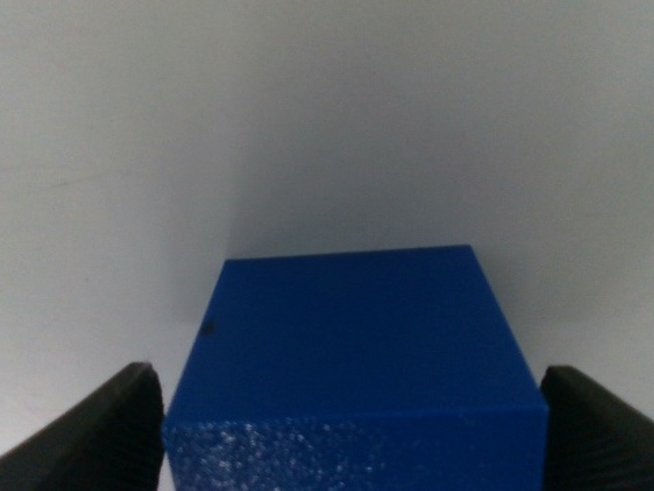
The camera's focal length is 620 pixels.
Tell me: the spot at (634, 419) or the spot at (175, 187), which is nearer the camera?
spot at (634, 419)
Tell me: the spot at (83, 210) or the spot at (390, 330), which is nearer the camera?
spot at (390, 330)
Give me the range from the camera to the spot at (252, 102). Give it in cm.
12.2
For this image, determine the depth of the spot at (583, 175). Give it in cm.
12.6
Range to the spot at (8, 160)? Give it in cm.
12.6
